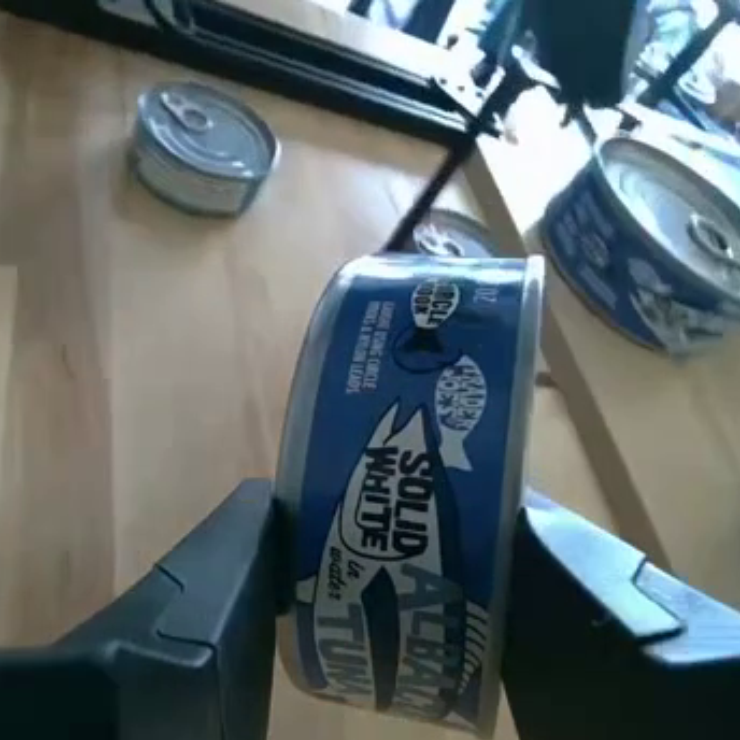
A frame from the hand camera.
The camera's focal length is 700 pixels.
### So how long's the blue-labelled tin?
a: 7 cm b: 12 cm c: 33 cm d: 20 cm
a: 7 cm

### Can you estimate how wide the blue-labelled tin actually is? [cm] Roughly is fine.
3 cm

